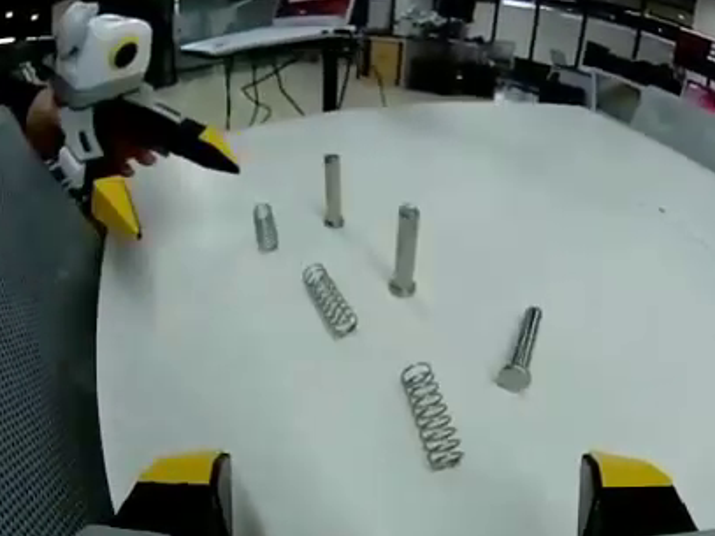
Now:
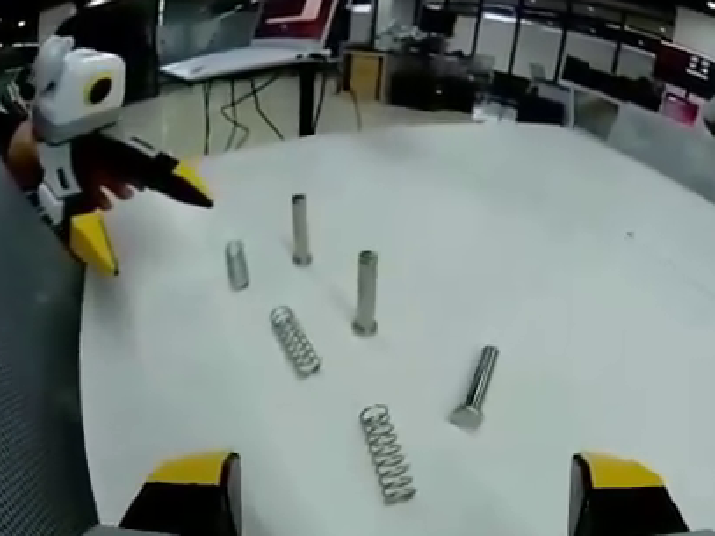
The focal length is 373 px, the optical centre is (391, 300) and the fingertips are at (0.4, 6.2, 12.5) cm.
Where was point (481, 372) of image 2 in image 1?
[525, 332]
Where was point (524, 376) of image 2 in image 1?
[567, 340]
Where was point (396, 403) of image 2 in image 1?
[438, 362]
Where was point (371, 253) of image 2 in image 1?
[412, 207]
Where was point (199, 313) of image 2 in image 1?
[226, 275]
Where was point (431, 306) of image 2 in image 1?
[469, 269]
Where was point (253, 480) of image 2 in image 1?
[284, 447]
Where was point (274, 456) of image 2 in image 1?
[309, 418]
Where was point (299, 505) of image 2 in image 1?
[335, 472]
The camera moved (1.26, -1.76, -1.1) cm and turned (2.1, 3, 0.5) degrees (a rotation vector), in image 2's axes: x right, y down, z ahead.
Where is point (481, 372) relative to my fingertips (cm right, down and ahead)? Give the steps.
Match in image 1: (525, 332)
Lens distortion: small
Corrected for the turn = (525, 332) rotated by (-2.1, -3, -0.5) degrees = (504, 344)
Parallax in y = 344 - 372 = -28 px
Pixels from centre = 344 - 300 = 44 px
Depth = (focal length * move down - pixels from centre * move ahead) / parallax = (373 * (-1.76) - 44 * (-1.1)) / (-28) = (-656.48 - (-48.4)) / (-28) = -608.08 / (-28) = 21.7 cm
Right of the camera ≈ 5.4 cm
Down from the camera ≈ 4.3 cm
Offset = (right, down, depth) - fingertips = (5.4, 4.3, 21.7) - (0.4, 6.2, 12.5) = (5.0, -1.9, 9.2) cm
Between the fingers? no
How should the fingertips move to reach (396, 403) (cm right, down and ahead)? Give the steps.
Match in image 1: (438, 362)
Lens distortion: small
Corrected for the turn = (438, 362) rotated by (-2.1, -3, -0.5) degrees = (419, 375)
Parallax in y = 375 - 403 = -28 px
Pixels from centre = 375 - 300 = 75 px
Depth = (focal length * move down - pixels from centre * move ahead) / parallax = (373 * (-1.76) - 75 * (-1.1)) / (-28) = (-656.48 - (-82.5)) / (-28) = -573.98 / (-28) = 20.5 cm
Right of the camera = (x - centre x) * depth / focal length = (396 - 391) * 20.5 / 373 = 0.3 cm
Down from the camera = (y - centre y) * depth / focal length = (403 - 300) * 20.5 / 373 = 5.7 cm
Offset = (right, down, depth) - fingertips = (0.3, 5.7, 20.5) - (0.4, 6.2, 12.5) = (-0.1, -0.5, 8.0) cm
Between the fingers? no
